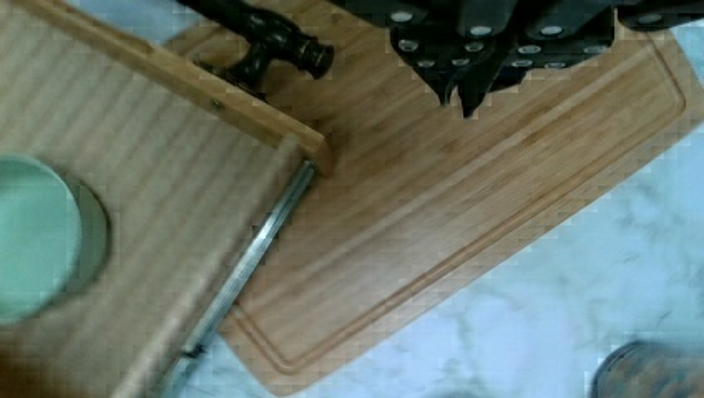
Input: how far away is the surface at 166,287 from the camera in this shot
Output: It's about 37.1 centimetres away.
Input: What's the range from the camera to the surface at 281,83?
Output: I'd estimate 40.8 centimetres.
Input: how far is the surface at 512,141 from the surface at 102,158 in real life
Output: That's roughly 31.1 centimetres.
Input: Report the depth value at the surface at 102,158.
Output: Around 38.4 centimetres.
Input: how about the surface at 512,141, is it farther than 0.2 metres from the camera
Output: Yes.
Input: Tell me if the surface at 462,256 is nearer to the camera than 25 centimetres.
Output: No.
